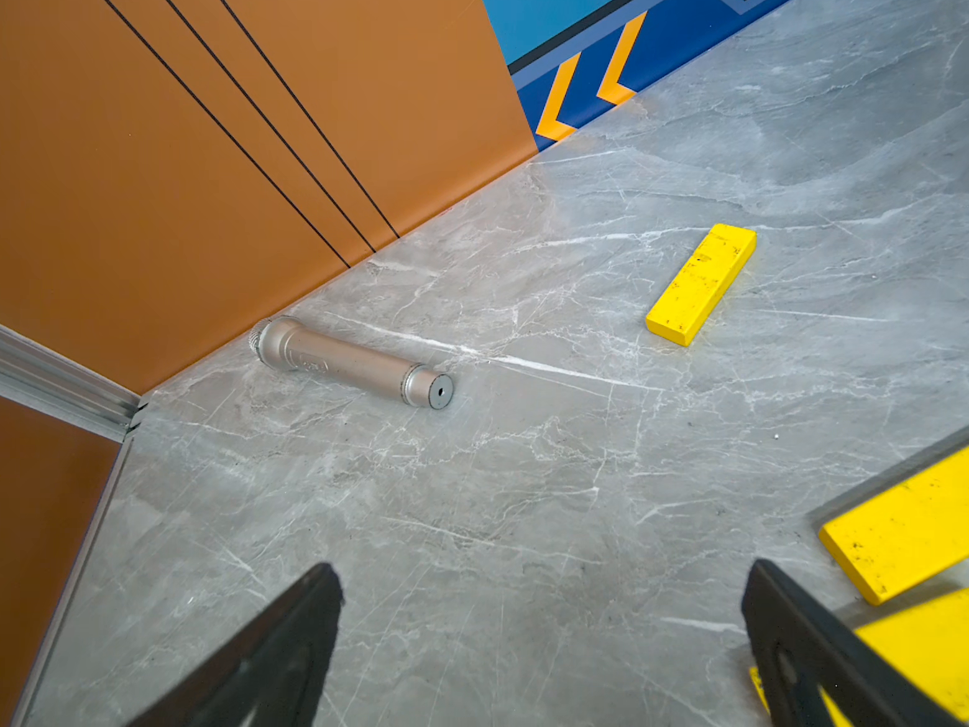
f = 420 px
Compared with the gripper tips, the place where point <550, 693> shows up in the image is lower.
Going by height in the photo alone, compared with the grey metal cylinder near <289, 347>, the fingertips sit lower.
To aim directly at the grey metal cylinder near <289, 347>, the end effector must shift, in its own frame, down.
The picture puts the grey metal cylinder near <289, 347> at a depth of 37.2 centimeters.
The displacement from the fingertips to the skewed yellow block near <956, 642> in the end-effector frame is 14.7 centimeters to the right, 6.8 centimeters down and 2.6 centimeters forward.
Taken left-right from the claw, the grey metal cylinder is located 22.6 centimeters to the left.
